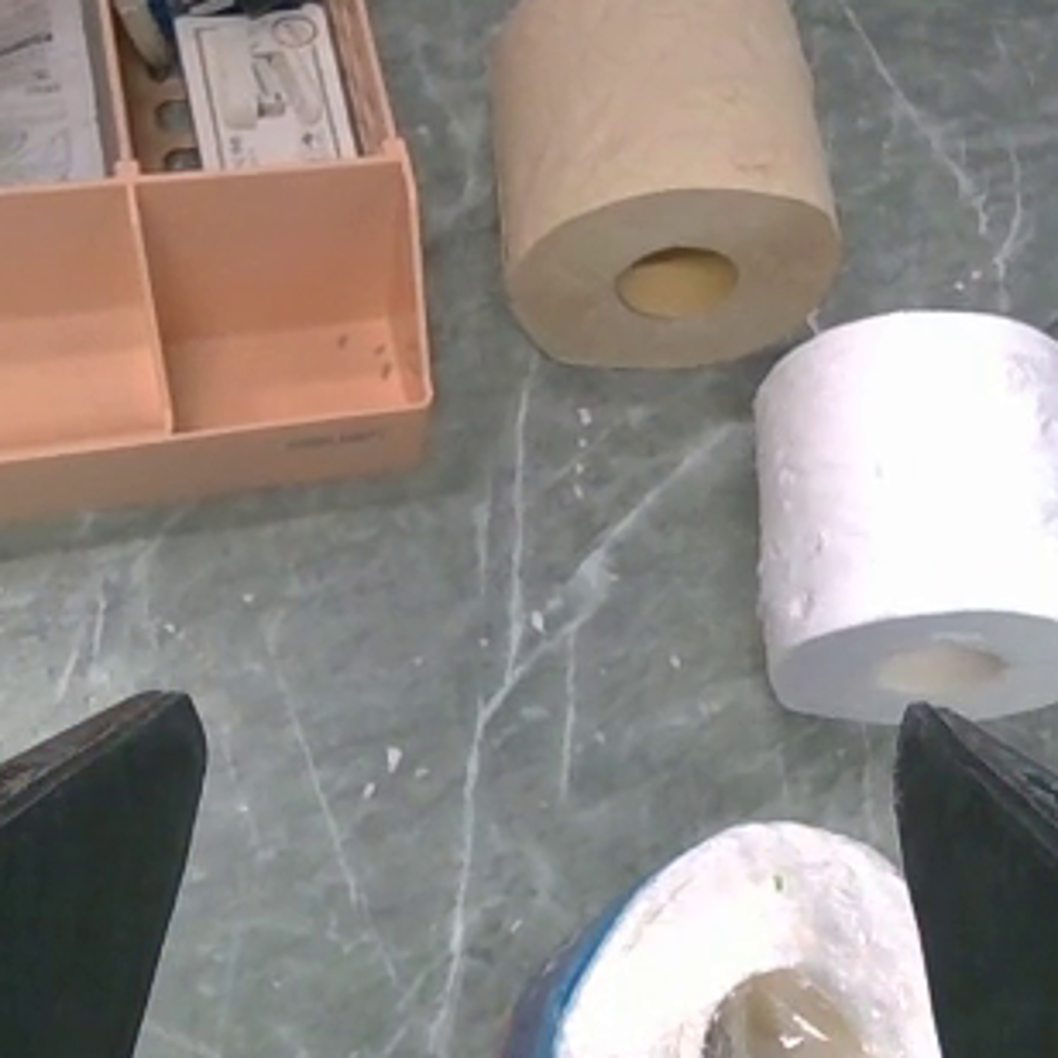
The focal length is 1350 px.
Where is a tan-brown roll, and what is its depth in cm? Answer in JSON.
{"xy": [657, 145], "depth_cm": 41.9}
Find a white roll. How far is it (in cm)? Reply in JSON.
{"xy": [932, 575], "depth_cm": 37.5}
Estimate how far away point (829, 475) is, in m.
0.398
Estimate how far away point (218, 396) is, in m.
0.466
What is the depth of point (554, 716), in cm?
44.5
